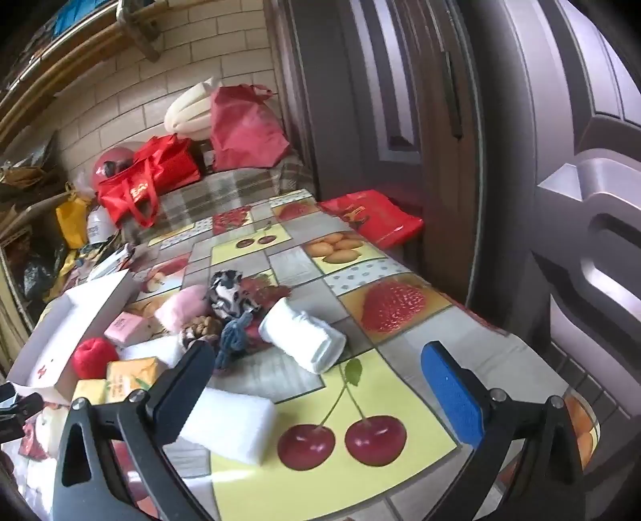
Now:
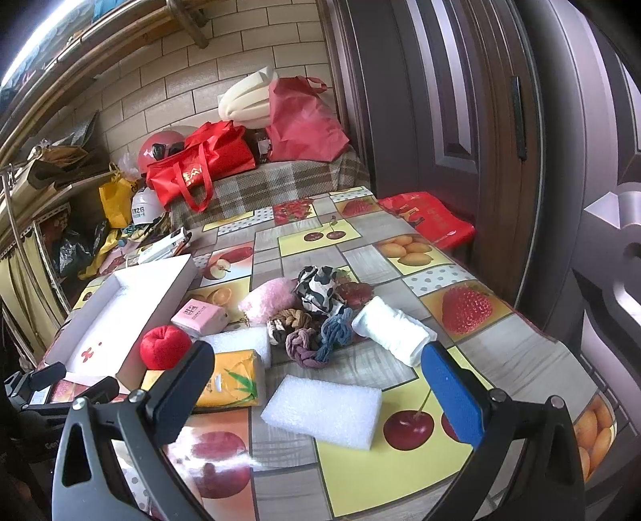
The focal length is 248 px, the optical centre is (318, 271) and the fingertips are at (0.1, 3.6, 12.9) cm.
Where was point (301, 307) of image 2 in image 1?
[212, 314]
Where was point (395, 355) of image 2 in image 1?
[297, 361]
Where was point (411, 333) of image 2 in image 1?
[311, 336]
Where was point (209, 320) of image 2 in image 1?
[132, 331]
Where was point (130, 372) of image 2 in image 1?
[66, 382]
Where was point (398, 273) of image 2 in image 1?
[319, 272]
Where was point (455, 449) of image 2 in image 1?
[357, 472]
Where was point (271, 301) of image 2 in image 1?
[181, 309]
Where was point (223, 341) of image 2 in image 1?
[139, 350]
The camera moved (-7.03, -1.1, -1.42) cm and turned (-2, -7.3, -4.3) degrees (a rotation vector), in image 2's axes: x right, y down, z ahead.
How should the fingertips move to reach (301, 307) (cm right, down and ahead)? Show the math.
Match in image 1: (212, 314)
Lens distortion: too large to triangulate
Estimated depth ~ 29.9 cm
Right of the camera = (x - centre x) * depth / focal length = (301 - 318) * 29.9 / 248 = -2.0 cm
Down from the camera = (y - centre y) * depth / focal length = (307 - 271) * 29.9 / 248 = 4.3 cm
From the fingertips = (right, down, depth) - fingertips = (-2.0, 4.3, 29.9) - (0.1, 3.6, 12.9) = (-2.1, 0.7, 17.0) cm
Between the fingers? no
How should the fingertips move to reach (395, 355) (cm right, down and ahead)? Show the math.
Match in image 1: (297, 361)
Lens distortion: too large to triangulate
Estimated depth ~ 21.9 cm
Right of the camera ~ 7.4 cm
Down from the camera ~ 8.0 cm
From the fingertips = (right, down, depth) - fingertips = (7.4, 8.0, 21.9) - (0.1, 3.6, 12.9) = (7.3, 4.4, 9.0) cm
Between the fingers? no
